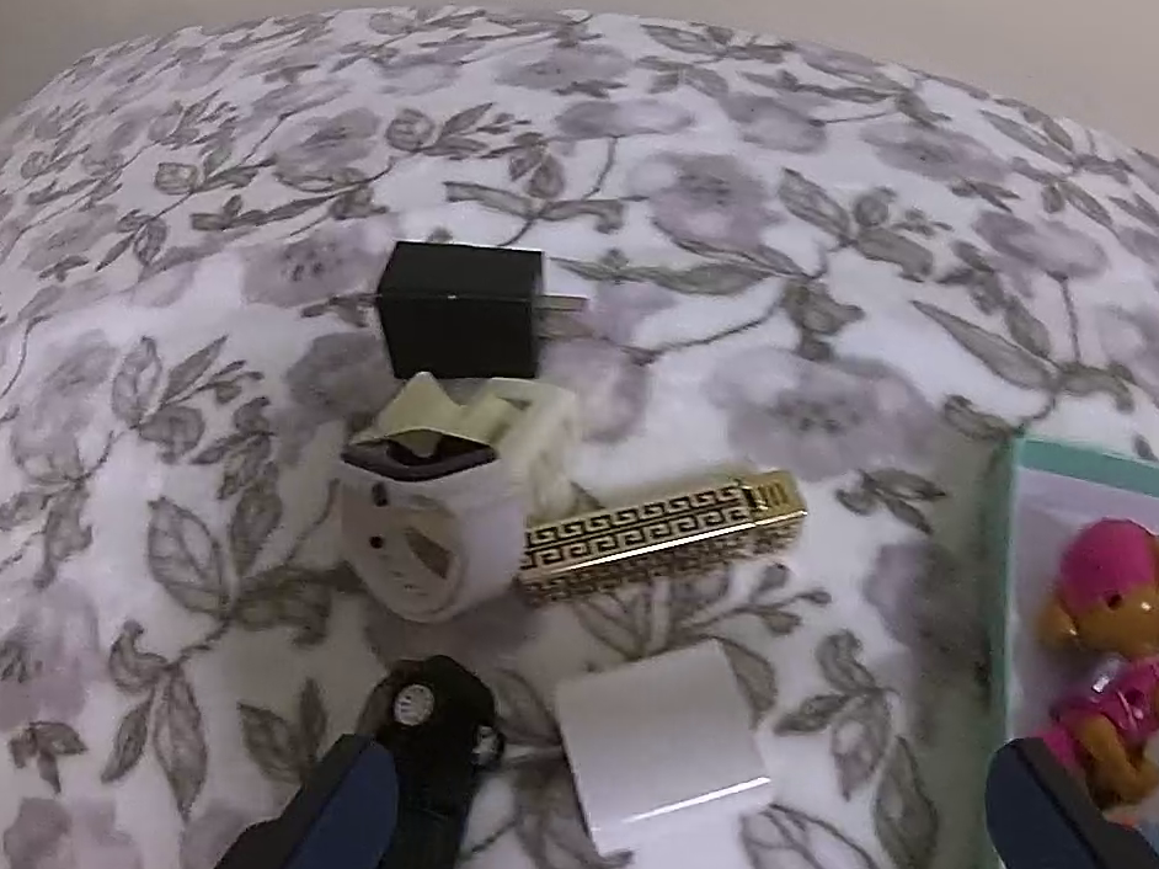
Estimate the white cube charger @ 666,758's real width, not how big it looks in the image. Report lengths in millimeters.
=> Close to 42 mm.
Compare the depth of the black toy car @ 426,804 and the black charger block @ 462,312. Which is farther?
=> The black charger block.
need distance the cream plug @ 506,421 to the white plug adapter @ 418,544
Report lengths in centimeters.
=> It comes to 4.6 cm.
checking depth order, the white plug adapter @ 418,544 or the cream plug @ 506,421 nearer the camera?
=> That's the white plug adapter.
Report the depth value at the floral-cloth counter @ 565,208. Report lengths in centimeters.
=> The camera is 28.7 cm from the floral-cloth counter @ 565,208.
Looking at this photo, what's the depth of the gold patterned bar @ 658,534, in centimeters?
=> It's 19.8 cm away.
